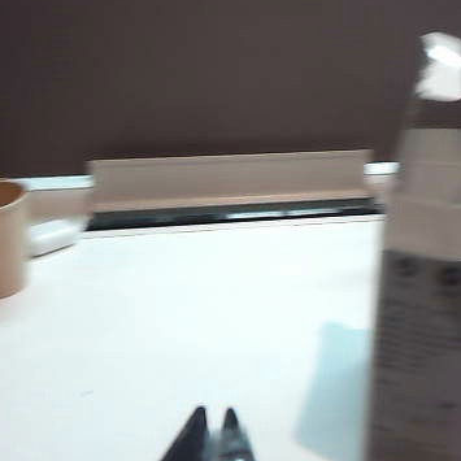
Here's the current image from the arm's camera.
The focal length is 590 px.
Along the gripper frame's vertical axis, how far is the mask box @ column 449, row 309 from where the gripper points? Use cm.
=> Down by 12.3 centimeters.
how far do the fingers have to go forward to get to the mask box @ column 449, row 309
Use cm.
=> 17.7 centimeters.
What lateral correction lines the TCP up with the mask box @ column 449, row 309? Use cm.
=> Right by 10.1 centimeters.
